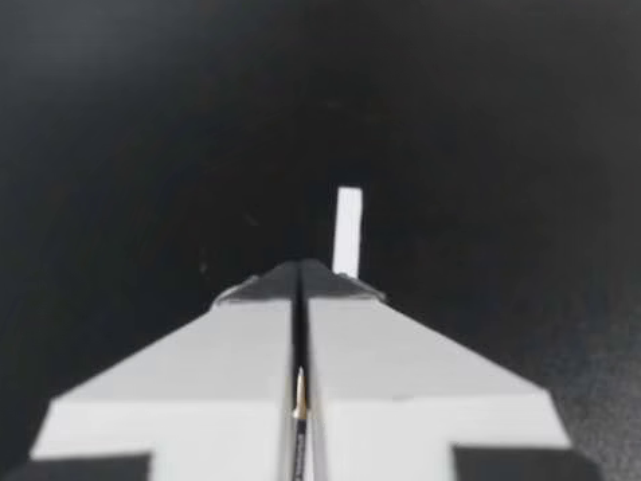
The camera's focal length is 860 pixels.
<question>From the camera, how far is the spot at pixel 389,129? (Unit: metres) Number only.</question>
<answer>0.361</answer>
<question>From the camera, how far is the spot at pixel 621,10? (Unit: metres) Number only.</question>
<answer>0.392</answer>
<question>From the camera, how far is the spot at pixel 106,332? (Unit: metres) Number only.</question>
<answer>0.322</answer>
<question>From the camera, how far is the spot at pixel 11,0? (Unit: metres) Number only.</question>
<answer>0.377</answer>
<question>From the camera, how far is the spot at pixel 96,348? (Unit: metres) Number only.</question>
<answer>0.320</answer>
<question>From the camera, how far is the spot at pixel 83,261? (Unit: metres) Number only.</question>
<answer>0.333</answer>
